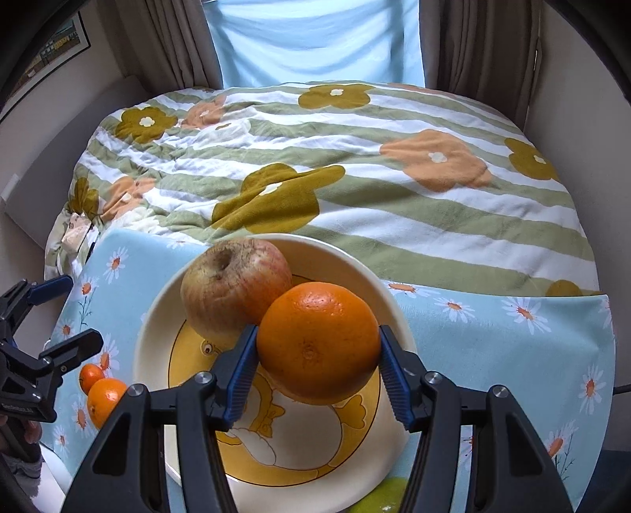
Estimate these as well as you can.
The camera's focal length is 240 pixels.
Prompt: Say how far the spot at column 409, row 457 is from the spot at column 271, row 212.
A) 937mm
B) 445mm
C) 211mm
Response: B

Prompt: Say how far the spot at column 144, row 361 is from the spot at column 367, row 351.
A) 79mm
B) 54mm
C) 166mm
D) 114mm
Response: C

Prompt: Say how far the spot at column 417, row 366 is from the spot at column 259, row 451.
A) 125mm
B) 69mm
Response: A

